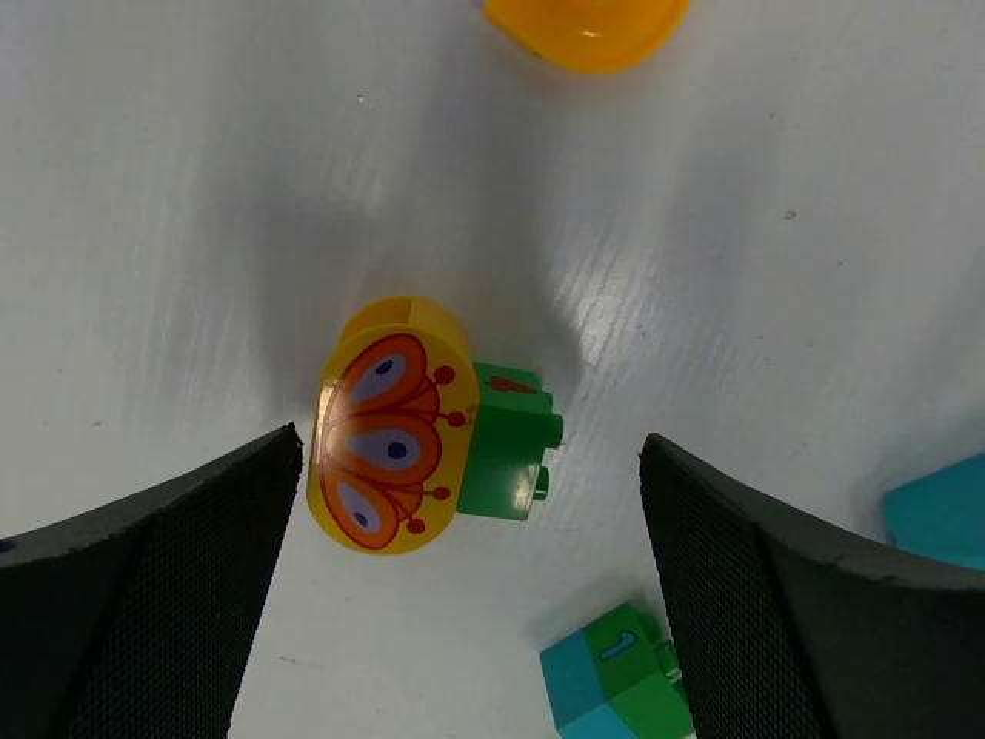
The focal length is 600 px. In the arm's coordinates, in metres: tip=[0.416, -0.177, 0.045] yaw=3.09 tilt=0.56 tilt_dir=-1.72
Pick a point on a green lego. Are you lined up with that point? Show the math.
Green lego: pixel (508, 444)
Where the gripper would land: (466, 442)
Offset right in the image: about 0.011 m
Offset up in the image: about 0.000 m
Image right, in the arm's axes = (cos(yaw), sin(yaw)) = (cos(3.09), sin(3.09)) = (-0.999, 0.052)
Image up, in the arm's axes = (-sin(yaw), cos(yaw)) = (-0.052, -0.999)
Move = offset right * image right + offset up * image up = 0.011 * (-0.999, 0.052) + 0.000 * (-0.052, -0.999) = (-0.011, 0.001) m
Target = tip + move = (0.416, -0.177) + (-0.011, 0.001) = (0.405, -0.176) m
Distance to move = sqrt((-0.011)^2 + 0.001^2) = 0.011 m
Lined up (within 0.02 m)? 0.011 < 0.02, so yes
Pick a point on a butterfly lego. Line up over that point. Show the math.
Butterfly lego: pixel (385, 424)
Where the gripper would land: (466, 442)
Offset right in the image: about -0.019 m
Offset up in the image: about 0.006 m
Image right, in the arm's axes = (cos(yaw), sin(yaw)) = (cos(3.09), sin(3.09)) = (-0.999, 0.052)
Image up, in the arm's axes = (-sin(yaw), cos(yaw)) = (-0.052, -0.999)
Move = offset right * image right + offset up * image up = -0.019 * (-0.999, 0.052) + 0.006 * (-0.052, -0.999) = (0.019, -0.007) m
Target = tip + move = (0.416, -0.177) + (0.019, -0.007) = (0.435, -0.184) m
Distance to move = sqrt(0.019^2 + (-0.007)^2) = 0.02025 m
Already lined up (within 0.02 m)? 0.02025 >= 0.02, so no
